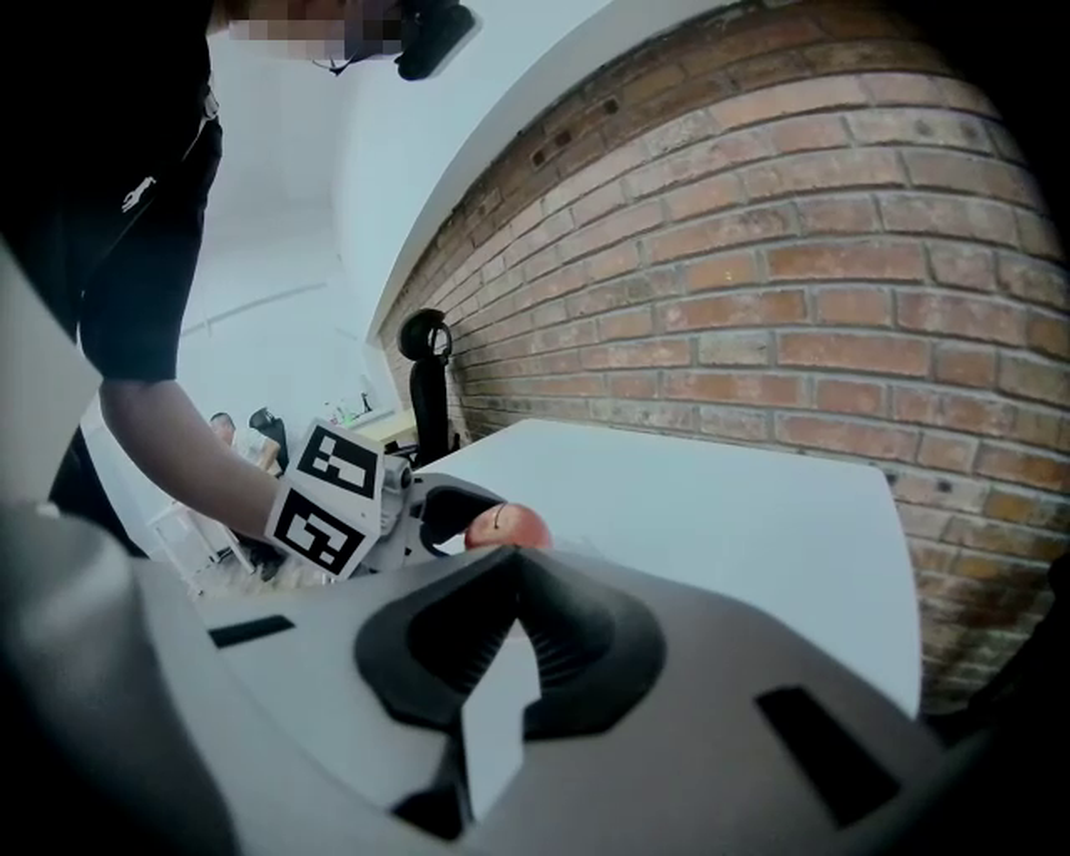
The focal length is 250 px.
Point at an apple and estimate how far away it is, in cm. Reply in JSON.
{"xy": [514, 524], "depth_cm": 19.9}
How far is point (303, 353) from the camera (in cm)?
170.2
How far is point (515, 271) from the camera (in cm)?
56.5
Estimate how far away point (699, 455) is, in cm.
35.7
